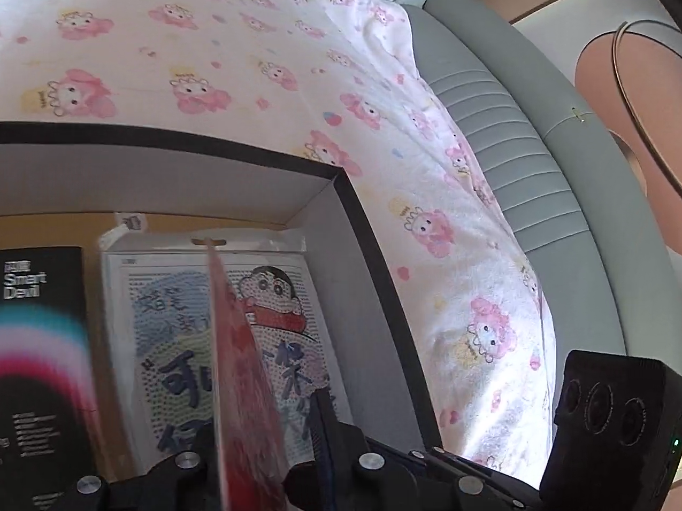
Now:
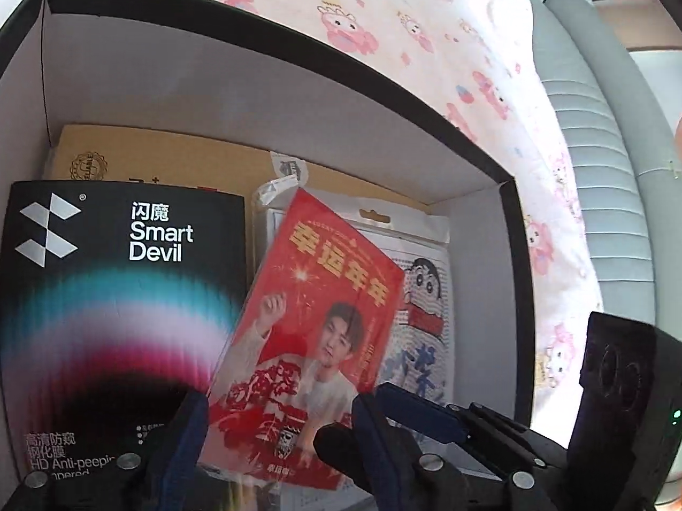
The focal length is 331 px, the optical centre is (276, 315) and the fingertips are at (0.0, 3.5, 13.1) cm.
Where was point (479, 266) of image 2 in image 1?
[336, 261]
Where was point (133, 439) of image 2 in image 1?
[13, 425]
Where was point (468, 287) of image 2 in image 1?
[331, 284]
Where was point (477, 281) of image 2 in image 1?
[339, 276]
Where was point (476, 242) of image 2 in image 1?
[328, 242]
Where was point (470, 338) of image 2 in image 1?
[348, 332]
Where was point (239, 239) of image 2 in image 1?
[78, 276]
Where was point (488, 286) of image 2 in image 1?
[347, 276]
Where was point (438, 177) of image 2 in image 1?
[275, 196]
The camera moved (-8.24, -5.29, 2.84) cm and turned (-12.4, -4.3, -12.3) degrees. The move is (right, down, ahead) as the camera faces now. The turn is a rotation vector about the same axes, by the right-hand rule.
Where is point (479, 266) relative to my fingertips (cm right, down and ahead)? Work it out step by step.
Same point in image 1: (336, 261)
Lens distortion: too large to triangulate
Estimated depth ≈ 24.3 cm
Right of the camera ≈ 17.3 cm
Down from the camera ≈ -4.2 cm
From the fingertips = (right, down, depth) − fingertips = (17.3, -4.2, 24.3) − (0.0, 3.5, 13.1) = (17.3, -7.7, 11.2) cm
Would closing now pinch that exact spot? no
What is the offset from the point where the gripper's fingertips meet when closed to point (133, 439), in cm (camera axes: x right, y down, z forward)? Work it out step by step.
Same point in image 1: (13, 425)
Lens distortion: large, but it mostly cancels out here
Without the rotation = (13, 425) rotated by (12.4, 4.3, 12.3) degrees = (49, 296)
Parallax in y = 296 − 439 = -143 px
Pixels from centre = 296 − 315 = -19 px
Depth = (focal length × move down − pixels from centre × move ahead) / parallax = (331 × (-5.29) − (-19) × 2.84) / (-143) = (-1750.99 − (-53.96)) / (-143) = -1697.03 / (-143) = 11.9 cm
Right of the camera ≈ -5.8 cm
Down from the camera ≈ 5.1 cm
From the fingertips = (right, down, depth) − fingertips = (-5.8, 5.1, 11.9) − (0.0, 3.5, 13.1) = (-5.8, 1.6, -1.2) cm
Would closing now pinch that exact spot? no
